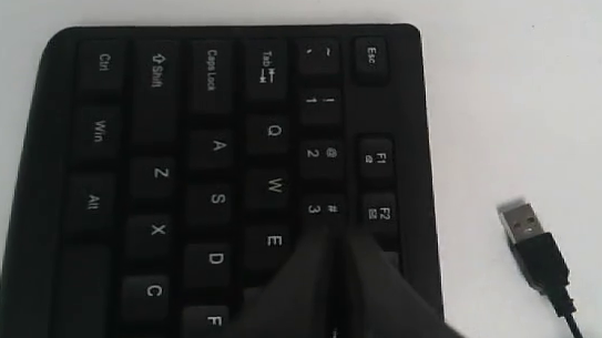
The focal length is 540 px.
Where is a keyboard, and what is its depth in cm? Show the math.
Position in the image: (186, 149)
Opposite edges: (10, 228), (435, 224)
Span in the image = √((435 − 10)² + (228 − 224)²) = 425 px
True span ≈ 14.2 cm
Depth = focal length × true span / span in the image = 540 × 14.2 / 425 = 18.0 cm
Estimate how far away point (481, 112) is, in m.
0.221
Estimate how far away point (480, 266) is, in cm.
20.5
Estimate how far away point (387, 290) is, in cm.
8.6
